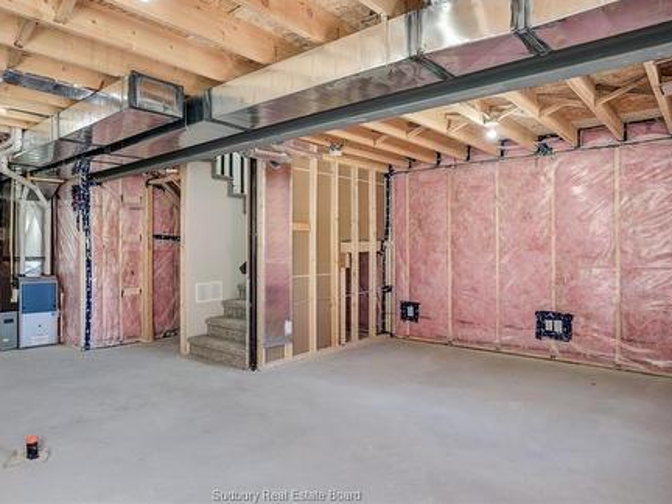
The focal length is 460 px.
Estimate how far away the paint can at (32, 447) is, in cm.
279.3
